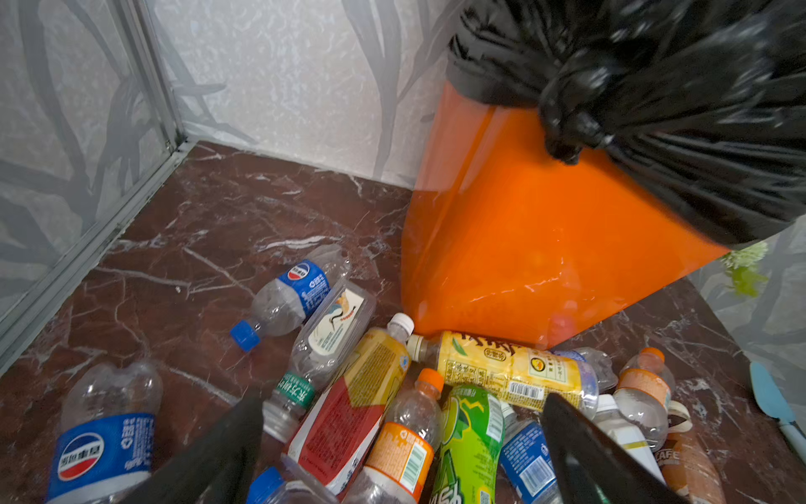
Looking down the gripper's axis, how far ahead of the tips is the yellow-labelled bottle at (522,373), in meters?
approx. 0.162 meters
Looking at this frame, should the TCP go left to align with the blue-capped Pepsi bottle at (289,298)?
yes
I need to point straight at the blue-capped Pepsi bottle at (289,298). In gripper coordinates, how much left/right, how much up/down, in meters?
left: 0.126 meters, then down: 0.105 meters
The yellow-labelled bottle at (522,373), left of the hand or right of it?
right
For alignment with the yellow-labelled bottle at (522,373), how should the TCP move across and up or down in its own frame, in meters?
right: 0.138 meters, then down: 0.168 meters
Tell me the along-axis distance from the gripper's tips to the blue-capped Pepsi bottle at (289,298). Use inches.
approx. 8.3 inches
